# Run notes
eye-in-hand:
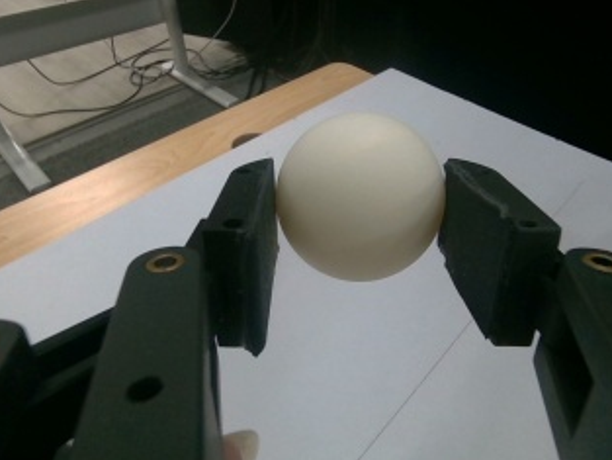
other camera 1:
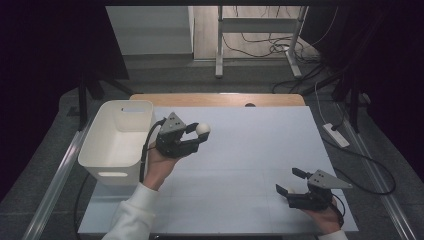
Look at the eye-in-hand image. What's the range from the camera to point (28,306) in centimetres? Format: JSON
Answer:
{"value_cm": 32}
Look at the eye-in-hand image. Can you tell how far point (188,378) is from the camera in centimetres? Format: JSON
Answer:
{"value_cm": 5}
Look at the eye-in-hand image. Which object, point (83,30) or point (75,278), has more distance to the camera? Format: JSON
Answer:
{"value": "point (83,30)"}
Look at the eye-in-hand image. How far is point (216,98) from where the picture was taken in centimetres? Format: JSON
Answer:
{"value_cm": 185}
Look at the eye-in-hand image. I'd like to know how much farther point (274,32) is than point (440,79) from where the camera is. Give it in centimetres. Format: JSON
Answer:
{"value_cm": 47}
